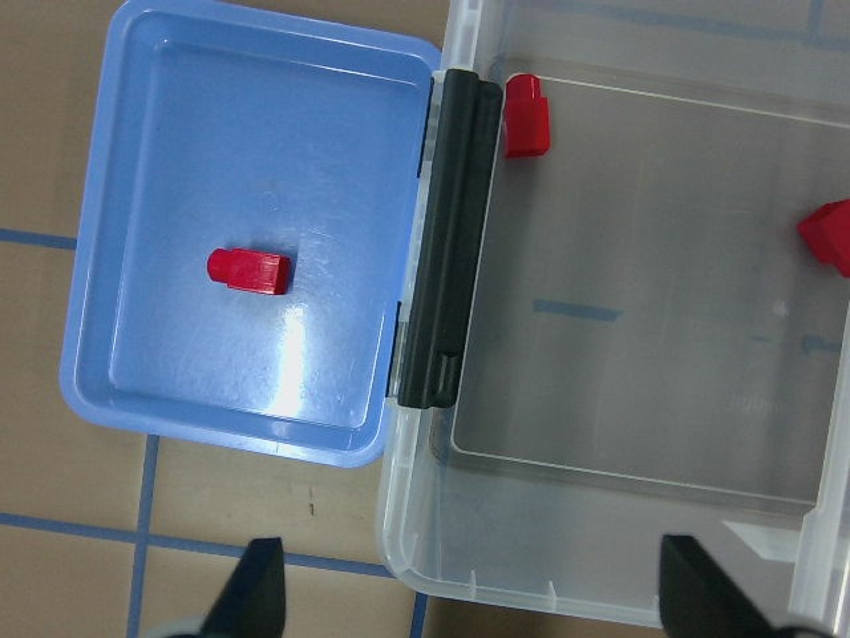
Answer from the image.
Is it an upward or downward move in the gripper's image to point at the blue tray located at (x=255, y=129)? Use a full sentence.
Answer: In this camera frame, the fingers aim at the blue tray once they move up.
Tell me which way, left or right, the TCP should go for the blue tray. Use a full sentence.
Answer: Relative to the end effector, the blue tray falls on the left.
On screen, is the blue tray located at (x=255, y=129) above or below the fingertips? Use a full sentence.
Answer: In the frame, the blue tray located at (x=255, y=129) is above the fingertips.
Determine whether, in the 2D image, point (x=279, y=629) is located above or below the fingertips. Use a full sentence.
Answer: Point (x=279, y=629) appears below the fingertips in the 2D image.
